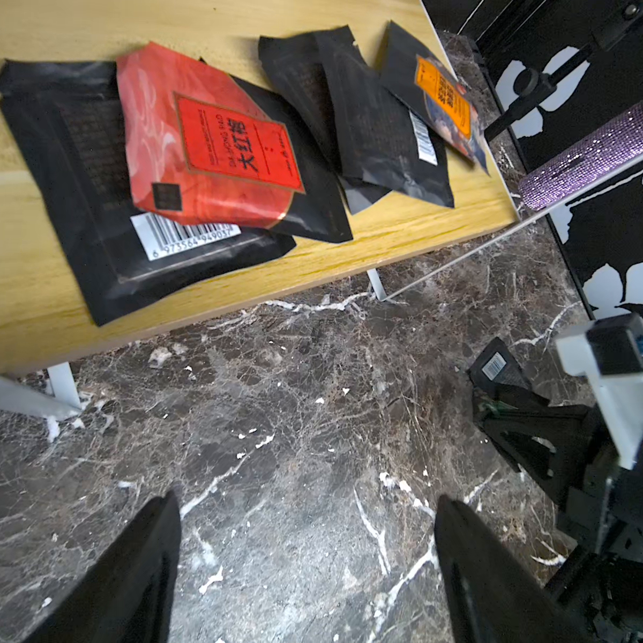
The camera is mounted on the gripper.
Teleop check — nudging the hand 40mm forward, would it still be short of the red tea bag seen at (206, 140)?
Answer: Yes
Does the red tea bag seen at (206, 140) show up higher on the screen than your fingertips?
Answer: Yes
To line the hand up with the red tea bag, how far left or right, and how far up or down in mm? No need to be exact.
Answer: Left by 43mm, up by 81mm
